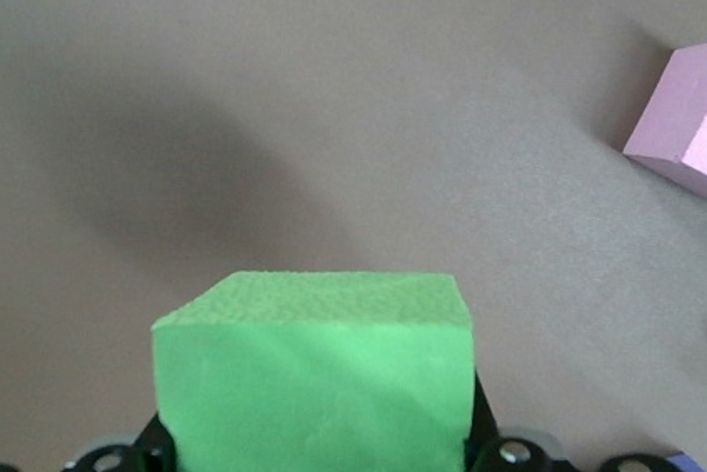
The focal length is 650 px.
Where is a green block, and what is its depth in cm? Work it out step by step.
Pixel: (315, 391)
Opposite edges: (159, 411), (471, 411)
Apparent span = 471 − 159 = 312 px
Actual span ≈ 5.7 cm
Depth = focal length × actual span ÷ apparent span = 650 × 5.7 ÷ 312 = 11.9 cm
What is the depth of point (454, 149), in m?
0.324
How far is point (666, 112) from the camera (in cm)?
29.9
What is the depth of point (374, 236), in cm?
32.4
